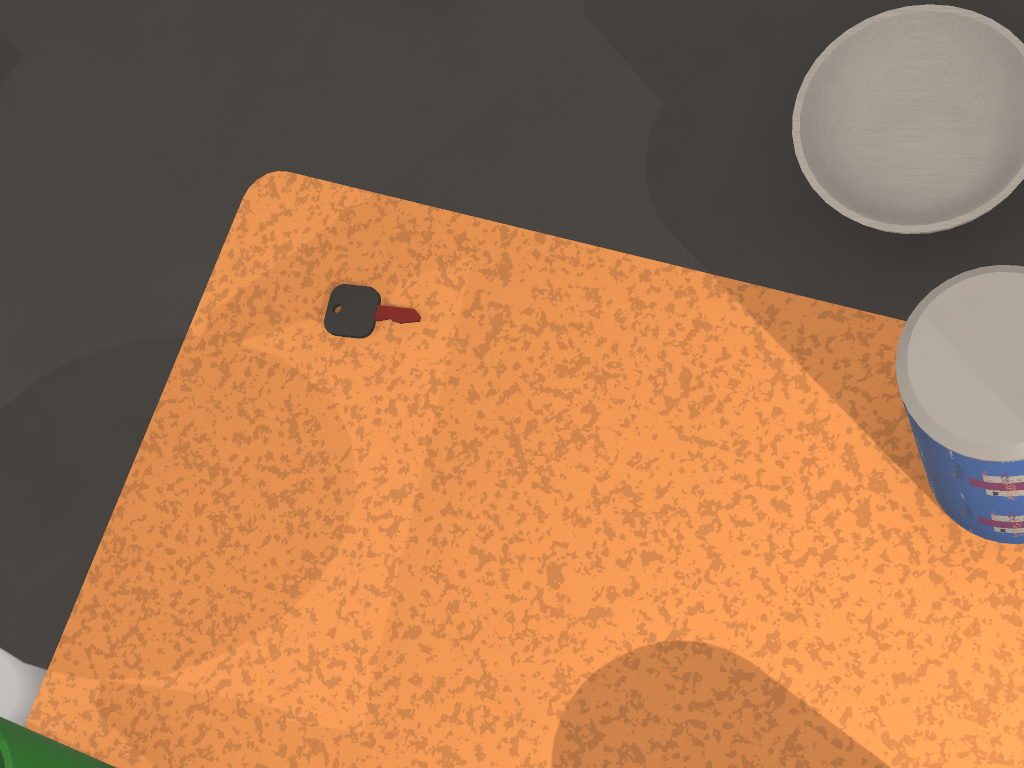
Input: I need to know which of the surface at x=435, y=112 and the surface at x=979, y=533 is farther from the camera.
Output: the surface at x=435, y=112
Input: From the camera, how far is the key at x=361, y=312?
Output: 30.7in
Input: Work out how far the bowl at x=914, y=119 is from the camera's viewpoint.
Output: 28.8in
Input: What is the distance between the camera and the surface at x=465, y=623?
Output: 28.5in
